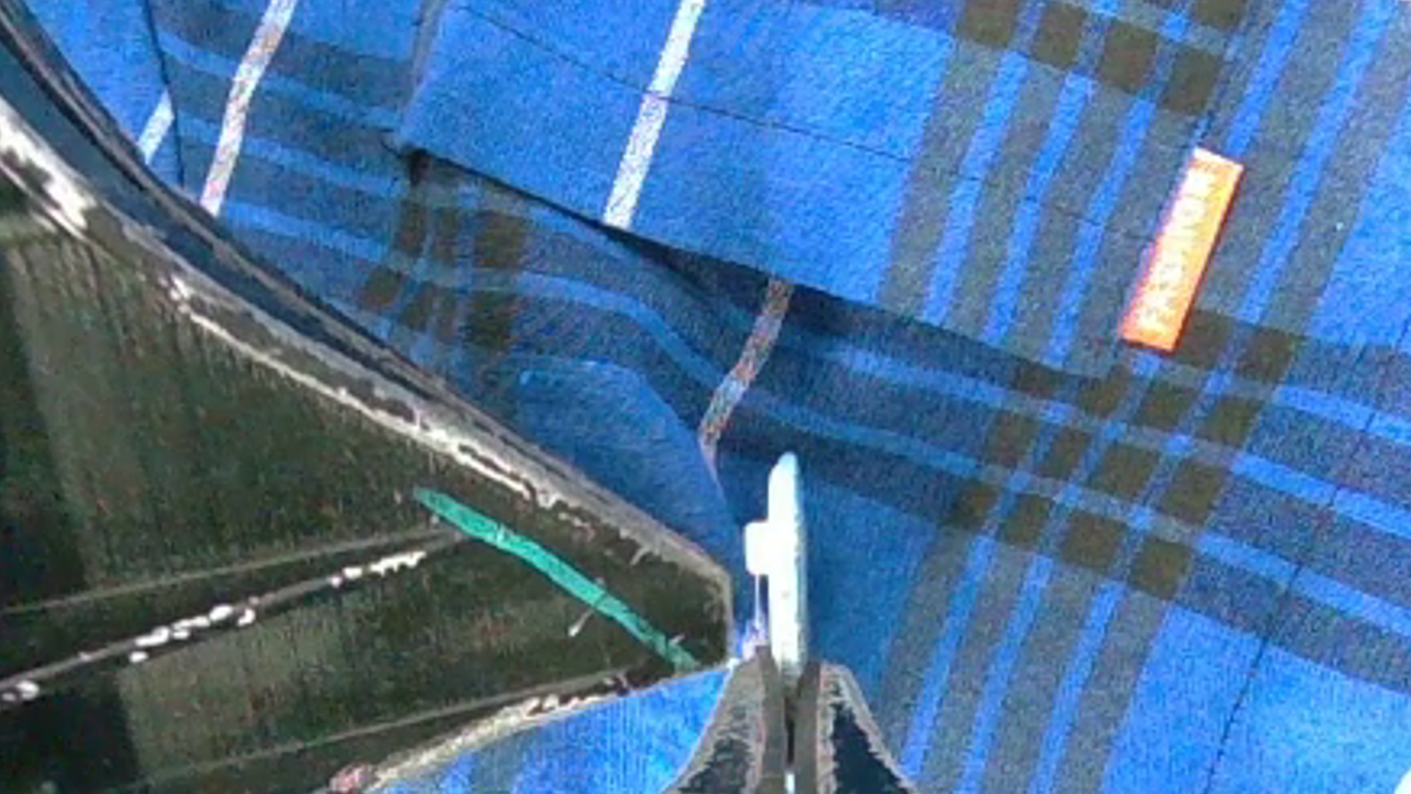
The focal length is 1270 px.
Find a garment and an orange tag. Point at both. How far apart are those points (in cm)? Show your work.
Garment: pixel (1241, 631), depth ≈ 15.9 cm
Orange tag: pixel (1202, 195), depth ≈ 15.8 cm
Gap in the image plane ≈ 5.5 cm
Depth gap = 15.9 − 15.8 = 0.1 cm
Distance = √(gap in the image plane² + depth gap²) = √(5.5² + 0.1²) = 5.5 cm
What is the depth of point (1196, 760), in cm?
16.3
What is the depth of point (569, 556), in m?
0.132
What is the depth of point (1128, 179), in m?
0.158
